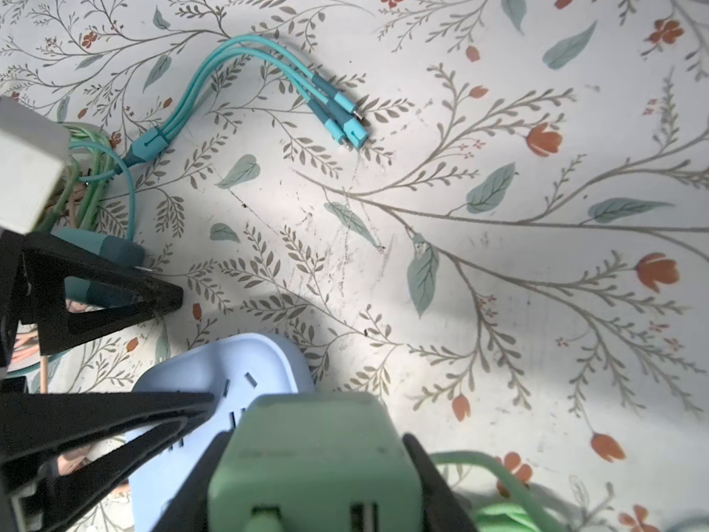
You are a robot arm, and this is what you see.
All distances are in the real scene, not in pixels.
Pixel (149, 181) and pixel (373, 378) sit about 7.8 inches from each other.
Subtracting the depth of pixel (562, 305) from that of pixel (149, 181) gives 2.3 inches.
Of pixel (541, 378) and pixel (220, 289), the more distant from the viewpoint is pixel (220, 289).
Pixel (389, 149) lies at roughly 8.0 inches from the camera.
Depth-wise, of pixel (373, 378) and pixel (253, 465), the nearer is pixel (253, 465).
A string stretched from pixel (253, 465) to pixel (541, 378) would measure 5.8 inches.
